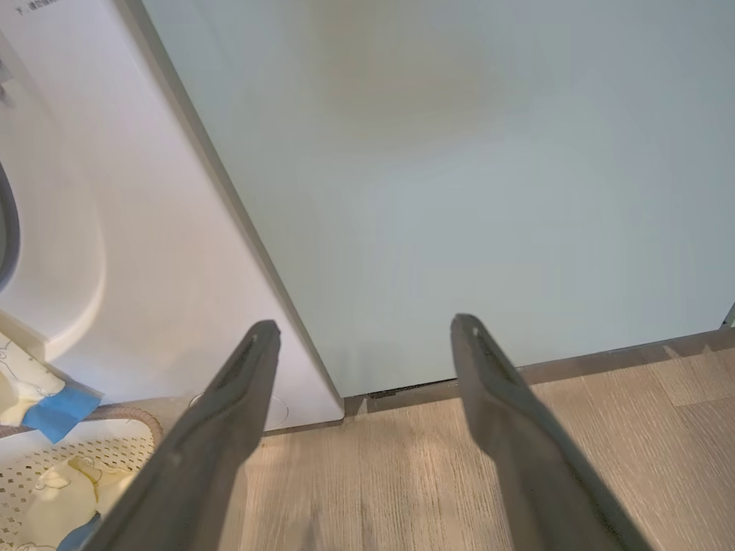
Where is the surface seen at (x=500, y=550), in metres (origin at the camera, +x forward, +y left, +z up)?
(0.413, -0.135, -0.281)

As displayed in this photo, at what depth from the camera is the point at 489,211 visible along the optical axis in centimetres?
30.1

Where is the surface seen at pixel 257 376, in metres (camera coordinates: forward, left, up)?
(0.084, 0.022, -0.021)

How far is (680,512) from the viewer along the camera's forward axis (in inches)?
15.79

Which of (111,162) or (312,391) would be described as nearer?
(111,162)

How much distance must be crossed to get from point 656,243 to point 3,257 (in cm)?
53.1

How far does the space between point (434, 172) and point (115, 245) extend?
23.3 centimetres

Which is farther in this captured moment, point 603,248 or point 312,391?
point 312,391

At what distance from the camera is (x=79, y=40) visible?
20.5cm

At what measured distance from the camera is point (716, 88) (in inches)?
9.72

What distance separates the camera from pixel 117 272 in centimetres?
31.5

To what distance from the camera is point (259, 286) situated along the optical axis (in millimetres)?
337

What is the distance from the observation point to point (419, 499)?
0.459 metres

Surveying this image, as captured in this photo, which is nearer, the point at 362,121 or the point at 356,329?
the point at 362,121

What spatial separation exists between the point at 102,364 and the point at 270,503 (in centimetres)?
25.3

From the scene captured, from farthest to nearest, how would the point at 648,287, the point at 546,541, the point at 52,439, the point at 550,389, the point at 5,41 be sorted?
the point at 550,389
the point at 52,439
the point at 648,287
the point at 5,41
the point at 546,541

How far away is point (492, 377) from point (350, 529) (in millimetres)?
456

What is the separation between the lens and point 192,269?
0.320 metres

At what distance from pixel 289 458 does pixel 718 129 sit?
1.757 ft

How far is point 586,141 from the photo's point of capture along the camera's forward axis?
26.7 cm

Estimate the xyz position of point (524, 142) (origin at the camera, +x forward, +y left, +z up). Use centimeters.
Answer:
(26.4, -10.1, 8.5)

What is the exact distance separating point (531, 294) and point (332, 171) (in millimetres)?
216

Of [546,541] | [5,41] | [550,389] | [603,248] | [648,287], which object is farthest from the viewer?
[550,389]
